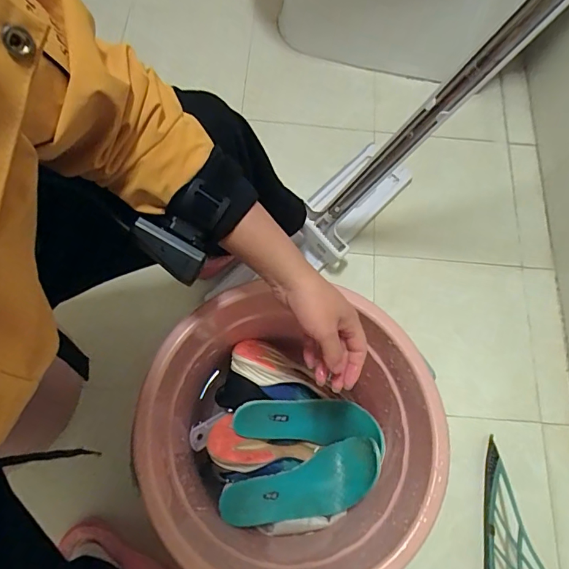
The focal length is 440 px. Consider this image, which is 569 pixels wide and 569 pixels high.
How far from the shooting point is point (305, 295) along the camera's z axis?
0.392m

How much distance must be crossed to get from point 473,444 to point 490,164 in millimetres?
592

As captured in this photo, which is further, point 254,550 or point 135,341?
point 135,341

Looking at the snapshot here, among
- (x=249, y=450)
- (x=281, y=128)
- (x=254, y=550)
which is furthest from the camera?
(x=281, y=128)

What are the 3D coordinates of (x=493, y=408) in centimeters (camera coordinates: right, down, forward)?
(36.9, 21.9, 77.7)

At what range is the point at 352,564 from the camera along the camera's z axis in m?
0.458

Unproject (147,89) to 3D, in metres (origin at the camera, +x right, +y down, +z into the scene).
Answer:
(-0.108, -0.154, 0.348)

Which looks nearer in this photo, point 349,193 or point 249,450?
point 249,450

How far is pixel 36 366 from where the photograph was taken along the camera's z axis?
29.2 cm

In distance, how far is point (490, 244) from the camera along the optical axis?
888 millimetres

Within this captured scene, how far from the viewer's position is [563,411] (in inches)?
30.60

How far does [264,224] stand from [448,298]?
0.568 meters

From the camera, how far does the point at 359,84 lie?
108.5 cm

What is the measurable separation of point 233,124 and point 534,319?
0.685 meters

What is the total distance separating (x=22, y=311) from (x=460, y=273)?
77.9 centimetres

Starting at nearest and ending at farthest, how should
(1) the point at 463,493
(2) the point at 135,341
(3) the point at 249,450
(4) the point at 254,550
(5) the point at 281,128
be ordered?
(4) the point at 254,550
(3) the point at 249,450
(1) the point at 463,493
(2) the point at 135,341
(5) the point at 281,128

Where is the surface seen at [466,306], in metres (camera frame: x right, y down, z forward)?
(0.346, 0.043, 0.840)

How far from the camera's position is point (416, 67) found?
104.2cm

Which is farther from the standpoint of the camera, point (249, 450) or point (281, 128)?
point (281, 128)

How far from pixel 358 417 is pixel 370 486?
89 mm

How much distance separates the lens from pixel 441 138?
0.992m

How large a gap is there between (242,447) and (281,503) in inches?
3.46

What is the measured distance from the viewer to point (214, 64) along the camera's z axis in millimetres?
1303
